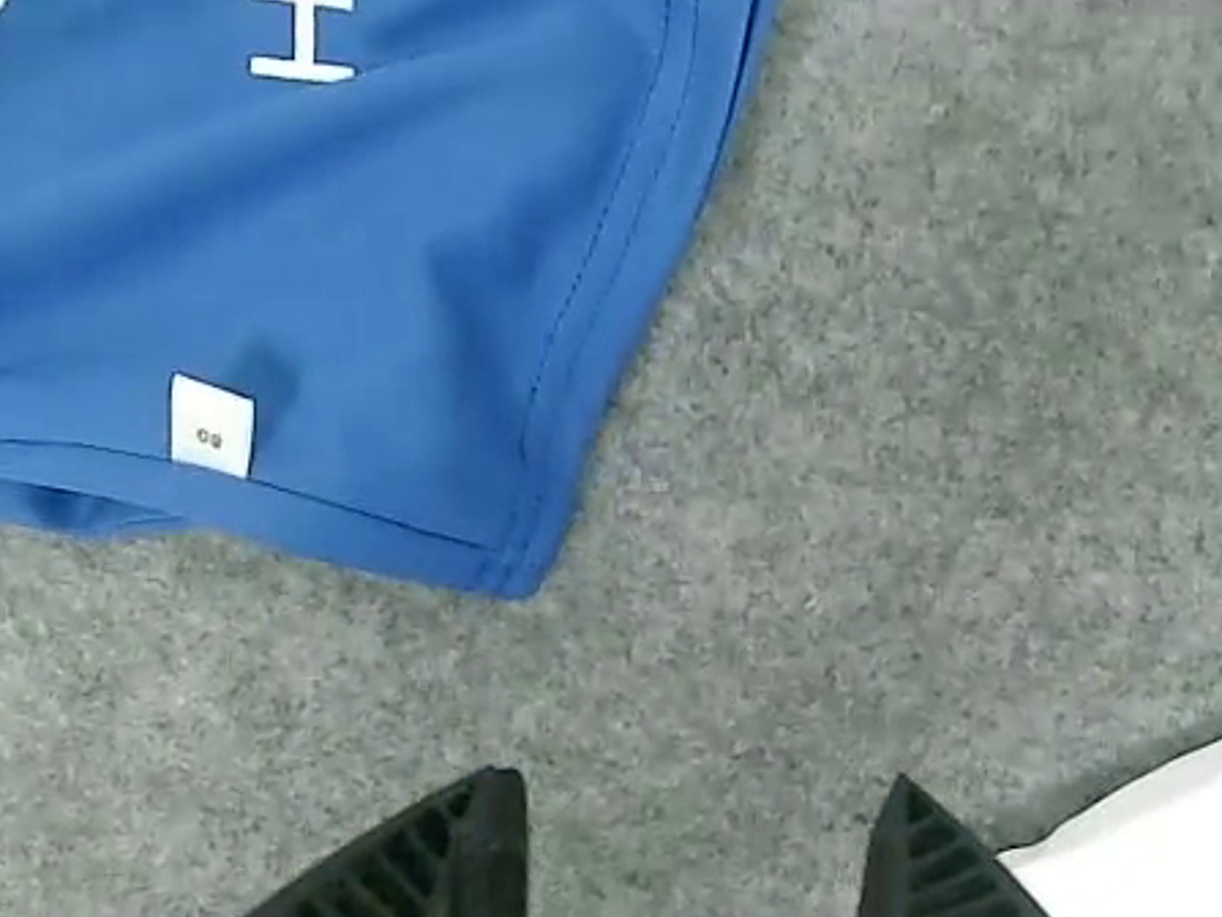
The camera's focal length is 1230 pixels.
What is the depth value of the small white label @ <211, 416>? In centimeters, please. Just the number.
24
Is the small white label @ <211, 416>'s width under 3 centimetres? (Y/N)
Y
